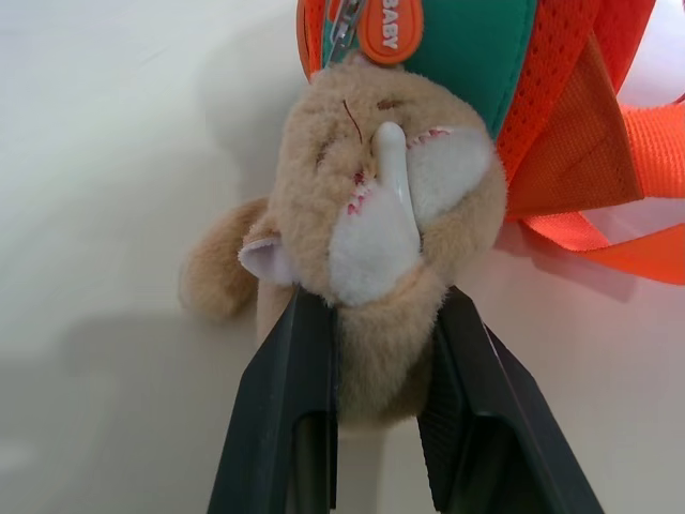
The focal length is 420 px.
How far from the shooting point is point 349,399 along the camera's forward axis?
2.82 inches

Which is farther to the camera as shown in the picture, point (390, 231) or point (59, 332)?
point (59, 332)

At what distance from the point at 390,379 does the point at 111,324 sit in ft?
0.300

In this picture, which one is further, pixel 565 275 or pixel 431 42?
pixel 565 275

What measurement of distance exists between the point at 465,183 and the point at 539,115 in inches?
1.44

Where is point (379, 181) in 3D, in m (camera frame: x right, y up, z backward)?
(0.007, 0.014, -0.076)

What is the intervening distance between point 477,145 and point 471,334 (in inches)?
1.50

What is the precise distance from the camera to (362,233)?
0.071 meters

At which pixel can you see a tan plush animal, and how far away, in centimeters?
[375, 205], 7.3 centimeters

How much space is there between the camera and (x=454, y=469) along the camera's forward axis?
6.4cm

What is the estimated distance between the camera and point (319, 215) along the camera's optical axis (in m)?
0.073

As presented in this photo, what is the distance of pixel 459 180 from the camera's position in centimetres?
8.0

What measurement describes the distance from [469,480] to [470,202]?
1.89 inches

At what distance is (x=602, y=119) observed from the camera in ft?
0.334

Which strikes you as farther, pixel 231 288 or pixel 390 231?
pixel 231 288

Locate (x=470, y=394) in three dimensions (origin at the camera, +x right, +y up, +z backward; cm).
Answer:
(1.8, -1.9, -6.0)

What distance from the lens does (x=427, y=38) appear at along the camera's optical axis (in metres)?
0.095

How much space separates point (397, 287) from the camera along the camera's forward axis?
71 mm
